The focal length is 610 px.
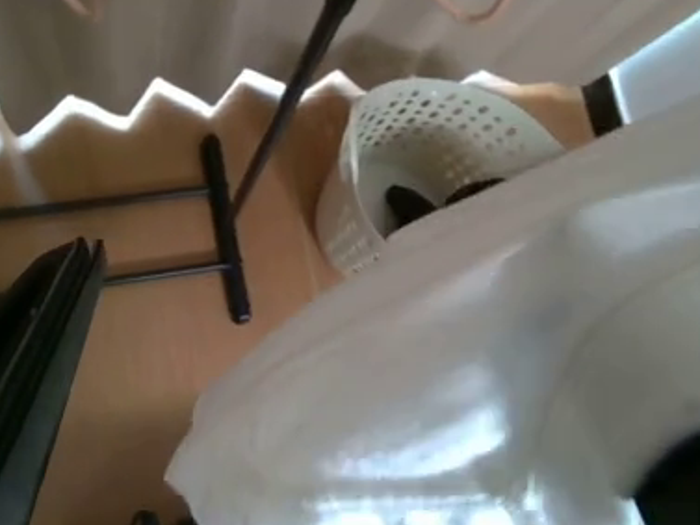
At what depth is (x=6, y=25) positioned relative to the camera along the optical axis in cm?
84.5

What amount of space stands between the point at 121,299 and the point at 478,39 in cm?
89.4

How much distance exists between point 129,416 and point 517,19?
3.529 feet

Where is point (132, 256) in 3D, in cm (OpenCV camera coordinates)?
(-43.4, -1.1, 116.9)

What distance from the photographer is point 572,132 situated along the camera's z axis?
1628mm

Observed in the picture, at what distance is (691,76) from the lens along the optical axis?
1.411 m

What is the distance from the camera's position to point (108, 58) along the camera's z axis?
3.297 feet

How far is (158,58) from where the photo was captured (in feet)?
3.800

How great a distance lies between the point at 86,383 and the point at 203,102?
0.621 meters

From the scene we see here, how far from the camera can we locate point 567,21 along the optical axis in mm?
1299

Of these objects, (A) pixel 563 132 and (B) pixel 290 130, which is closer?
(B) pixel 290 130

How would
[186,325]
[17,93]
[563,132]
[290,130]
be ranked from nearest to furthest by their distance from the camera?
[17,93]
[186,325]
[290,130]
[563,132]

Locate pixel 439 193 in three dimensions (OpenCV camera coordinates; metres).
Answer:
(0.196, -0.154, 1.408)

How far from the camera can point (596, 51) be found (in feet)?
4.774

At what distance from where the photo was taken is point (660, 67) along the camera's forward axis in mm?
1476

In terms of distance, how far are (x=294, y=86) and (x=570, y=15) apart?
81.3 centimetres

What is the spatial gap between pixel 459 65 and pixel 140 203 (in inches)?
29.94

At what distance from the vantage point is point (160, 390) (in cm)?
112.6

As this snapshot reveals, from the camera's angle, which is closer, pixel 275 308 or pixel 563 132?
pixel 275 308

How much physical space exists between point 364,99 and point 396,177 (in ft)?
1.176

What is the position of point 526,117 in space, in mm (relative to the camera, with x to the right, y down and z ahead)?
(321, -267, 1172)

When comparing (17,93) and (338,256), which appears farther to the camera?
(338,256)

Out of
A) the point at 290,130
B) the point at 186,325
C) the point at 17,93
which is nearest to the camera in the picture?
the point at 17,93
